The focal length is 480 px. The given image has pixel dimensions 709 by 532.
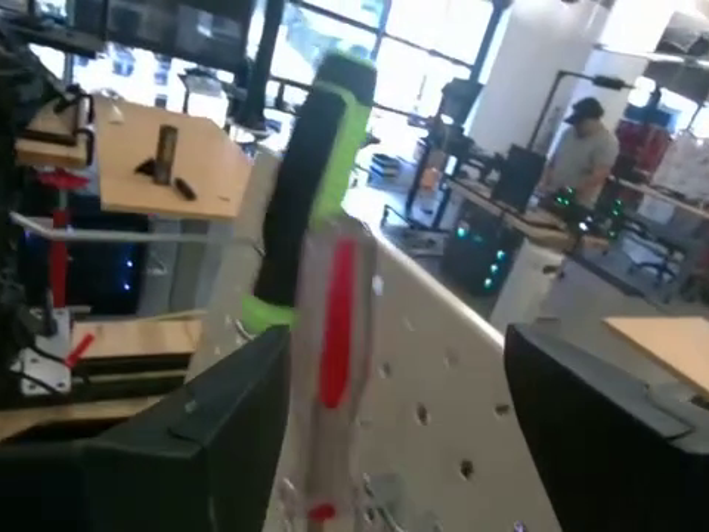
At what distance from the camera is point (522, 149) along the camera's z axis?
3.020 metres

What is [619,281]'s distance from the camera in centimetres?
444.0

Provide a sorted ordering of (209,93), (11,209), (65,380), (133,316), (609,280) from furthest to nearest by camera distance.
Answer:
1. (609,280)
2. (209,93)
3. (133,316)
4. (65,380)
5. (11,209)

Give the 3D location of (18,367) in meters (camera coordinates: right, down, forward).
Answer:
(-0.418, 0.126, 0.607)

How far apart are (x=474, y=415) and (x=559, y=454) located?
0.085 m

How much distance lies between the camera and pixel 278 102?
3.849 m

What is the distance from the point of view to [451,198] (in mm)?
3832

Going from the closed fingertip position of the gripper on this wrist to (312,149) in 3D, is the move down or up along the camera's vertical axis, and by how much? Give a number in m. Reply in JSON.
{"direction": "up", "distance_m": 0.058}

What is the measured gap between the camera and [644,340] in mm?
1552

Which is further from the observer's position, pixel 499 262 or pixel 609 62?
pixel 609 62

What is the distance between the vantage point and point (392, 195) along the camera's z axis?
14.426 feet

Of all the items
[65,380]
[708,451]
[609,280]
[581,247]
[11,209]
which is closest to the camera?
[708,451]

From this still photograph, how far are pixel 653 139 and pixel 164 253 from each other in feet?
13.878

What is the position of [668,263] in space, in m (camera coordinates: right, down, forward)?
(2.885, -0.021, 4.300)

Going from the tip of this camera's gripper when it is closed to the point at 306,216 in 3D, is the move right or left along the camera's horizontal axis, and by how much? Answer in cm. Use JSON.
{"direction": "left", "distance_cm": 3.1}

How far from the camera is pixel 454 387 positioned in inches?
6.72

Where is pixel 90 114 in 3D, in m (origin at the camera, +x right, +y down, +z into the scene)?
(-1.228, -0.707, 2.260)

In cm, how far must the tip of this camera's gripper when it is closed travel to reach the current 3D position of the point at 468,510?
8.3

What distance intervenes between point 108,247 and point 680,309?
4425mm

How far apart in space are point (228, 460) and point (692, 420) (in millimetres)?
63

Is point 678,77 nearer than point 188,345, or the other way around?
point 188,345

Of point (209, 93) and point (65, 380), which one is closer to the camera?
point (65, 380)

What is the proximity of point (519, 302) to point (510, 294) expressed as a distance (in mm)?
47

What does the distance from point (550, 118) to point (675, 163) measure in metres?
1.292

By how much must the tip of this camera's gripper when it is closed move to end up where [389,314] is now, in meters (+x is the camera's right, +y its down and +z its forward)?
(0.001, 0.002, 0.092)

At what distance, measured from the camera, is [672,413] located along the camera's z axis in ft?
0.214

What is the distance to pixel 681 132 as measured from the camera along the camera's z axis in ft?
13.683
